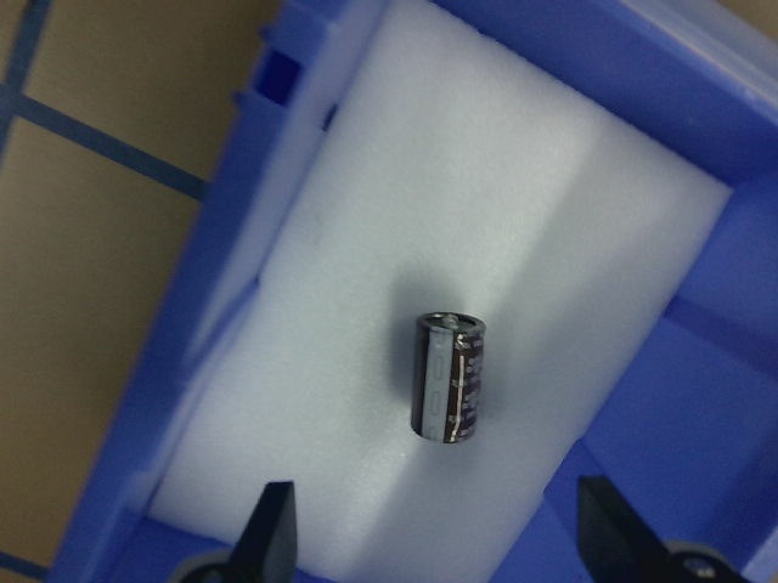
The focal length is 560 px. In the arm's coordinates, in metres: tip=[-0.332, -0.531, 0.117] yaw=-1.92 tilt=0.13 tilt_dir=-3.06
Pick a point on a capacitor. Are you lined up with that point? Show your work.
Capacitor: at (450, 339)
Spot straight below the gripper: (403, 362)
Gap right in the picture ≈ 0.020 m
Gap up in the picture ≈ 0.018 m
Picture right, in the arm's axes = (cos(yaw), sin(yaw)) = (cos(-1.92), sin(-1.92)) = (-0.342, -0.940)
Picture up, in the arm's axes = (-sin(yaw), cos(yaw)) = (0.940, -0.342)
Move = gap right × picture right + gap up × picture up = 0.020 × (-0.342, -0.940) + 0.018 × (0.940, -0.342) = (0.010, -0.025) m
Target = tip + move = (-0.332, -0.531) + (0.010, -0.025) = (-0.322, -0.556) m
Length of the move = √(0.010² + (-0.025)²) = 0.027 m
Lined up (within 0.02 m)? 0.027 ≥ 0.02, so no
